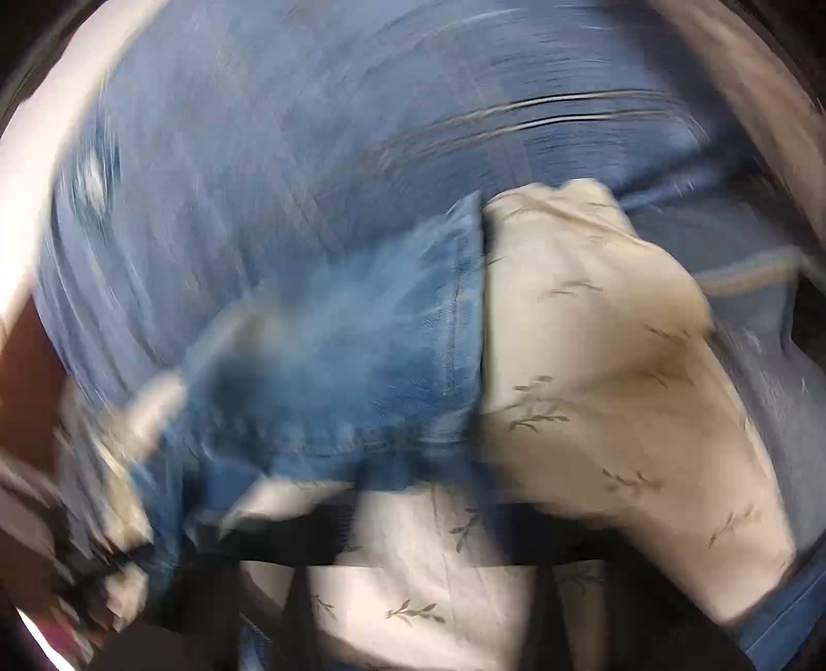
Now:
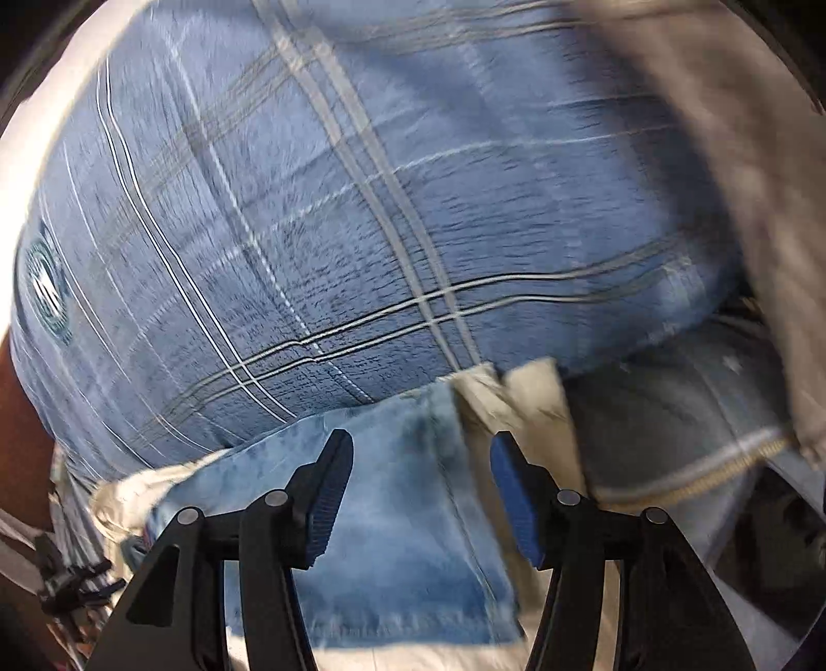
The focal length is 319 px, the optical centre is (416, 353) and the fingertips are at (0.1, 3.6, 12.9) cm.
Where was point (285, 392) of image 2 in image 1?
[342, 214]
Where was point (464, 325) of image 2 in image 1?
[516, 140]
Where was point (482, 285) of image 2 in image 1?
[526, 106]
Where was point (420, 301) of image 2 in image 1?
[478, 116]
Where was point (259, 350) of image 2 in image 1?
[326, 167]
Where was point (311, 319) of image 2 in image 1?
[381, 132]
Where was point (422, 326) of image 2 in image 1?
[481, 137]
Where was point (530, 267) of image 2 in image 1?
[561, 92]
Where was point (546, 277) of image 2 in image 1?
[574, 101]
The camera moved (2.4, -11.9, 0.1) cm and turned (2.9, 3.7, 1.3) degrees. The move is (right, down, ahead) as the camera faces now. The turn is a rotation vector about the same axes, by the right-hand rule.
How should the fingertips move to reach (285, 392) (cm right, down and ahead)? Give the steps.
Match in image 1: (342, 214)
Lens distortion: too large to triangulate
Estimated depth ≈ 22.1 cm
Right of the camera ≈ -9.8 cm
Down from the camera ≈ 2.9 cm
From the fingertips = (right, down, depth) − fingertips = (-9.8, 2.9, 22.1) − (0.1, 3.6, 12.9) = (-9.9, -0.7, 9.2) cm
Between the fingers? no
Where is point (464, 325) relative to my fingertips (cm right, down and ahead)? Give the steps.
Match in image 1: (516, 140)
Lens distortion: too large to triangulate
Estimated depth ≈ 17.6 cm
Right of the camera = (x − centre x) × depth ÷ focal length = (464 − 416) × 17.6 ÷ 319 = 2.6 cm
Down from the camera = (y − centre y) × depth ÷ focal length = (325 − 353) × 17.6 ÷ 319 = -1.5 cm
From the fingertips = (right, down, depth) − fingertips = (2.6, -1.5, 17.6) − (0.1, 3.6, 12.9) = (2.5, -5.1, 4.7) cm
Between the fingers? no
